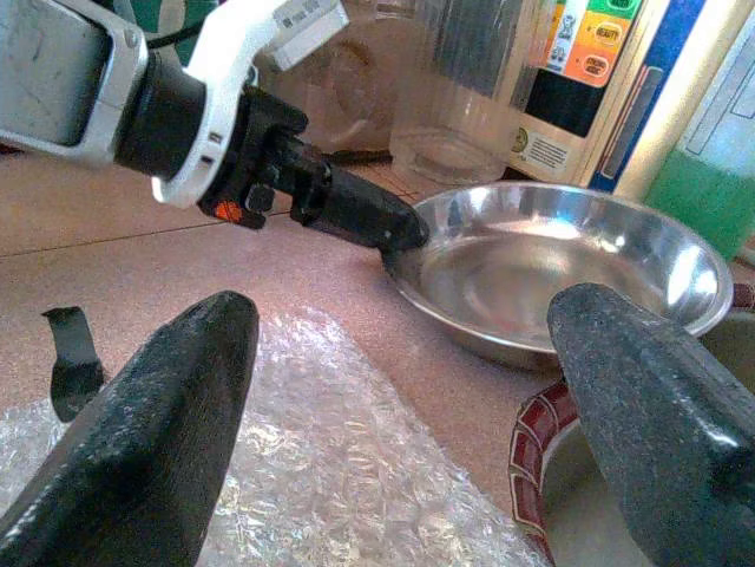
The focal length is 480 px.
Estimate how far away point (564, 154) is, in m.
0.338
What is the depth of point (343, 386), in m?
0.173
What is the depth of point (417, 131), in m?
0.369
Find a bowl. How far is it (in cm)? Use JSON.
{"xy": [556, 259], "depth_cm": 28.7}
